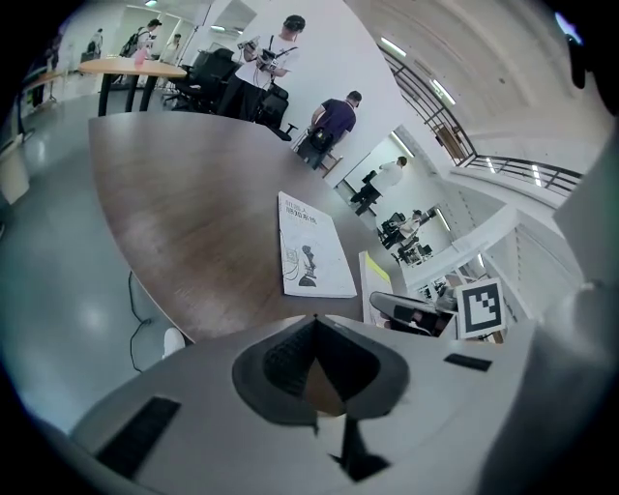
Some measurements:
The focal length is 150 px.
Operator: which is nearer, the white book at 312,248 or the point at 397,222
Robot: white book at 312,248
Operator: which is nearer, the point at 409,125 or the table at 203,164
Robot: table at 203,164
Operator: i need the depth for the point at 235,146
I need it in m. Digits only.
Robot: 0.363
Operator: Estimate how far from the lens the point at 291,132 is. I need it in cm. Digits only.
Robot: 218.7
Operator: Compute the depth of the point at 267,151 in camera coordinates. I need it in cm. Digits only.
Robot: 48.6
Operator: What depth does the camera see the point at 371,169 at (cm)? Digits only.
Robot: 441.4
